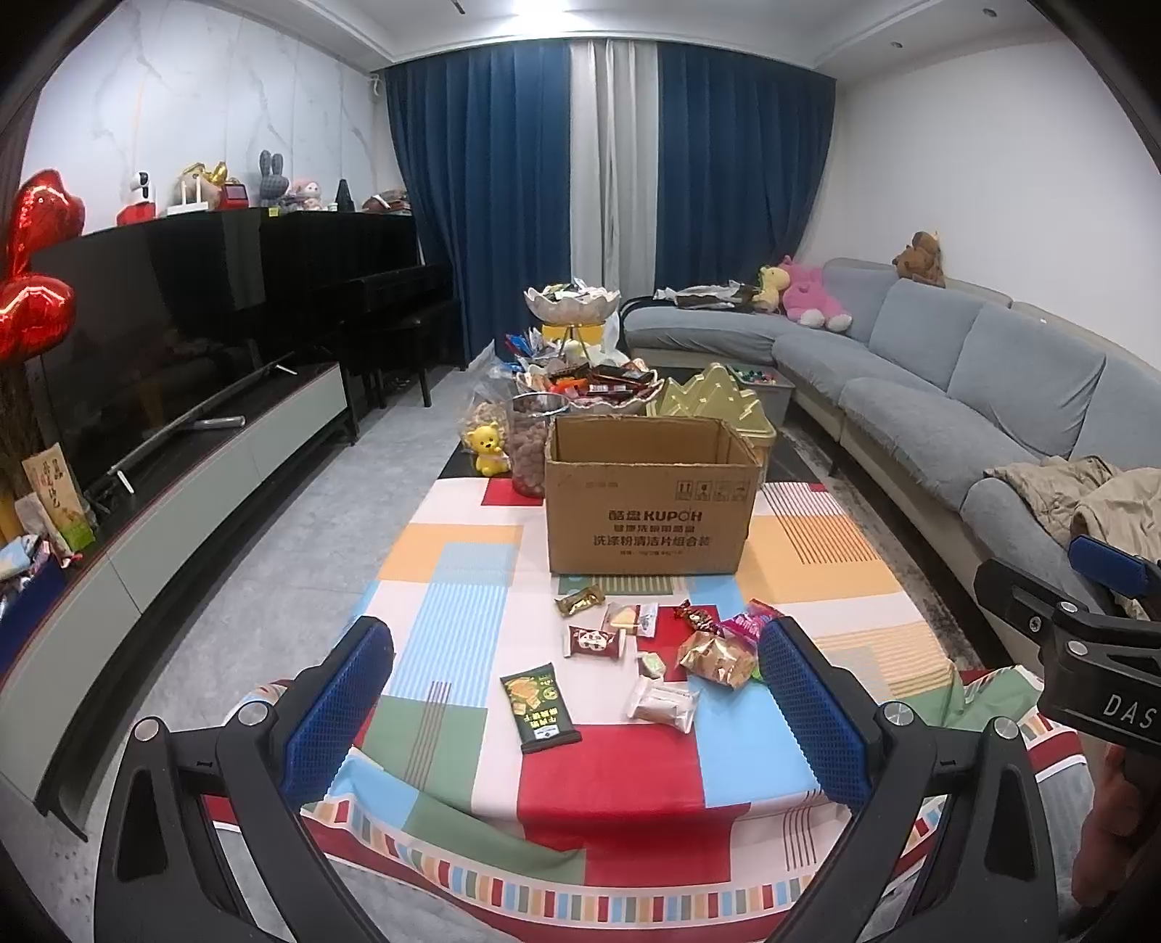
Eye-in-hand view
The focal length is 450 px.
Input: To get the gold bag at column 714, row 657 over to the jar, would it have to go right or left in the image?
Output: left
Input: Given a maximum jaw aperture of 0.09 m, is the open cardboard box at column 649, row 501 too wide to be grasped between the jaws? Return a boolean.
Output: true
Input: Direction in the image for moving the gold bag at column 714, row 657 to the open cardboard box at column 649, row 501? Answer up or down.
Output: up
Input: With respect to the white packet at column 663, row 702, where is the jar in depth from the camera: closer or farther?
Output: farther
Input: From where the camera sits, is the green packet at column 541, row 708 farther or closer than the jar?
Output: closer
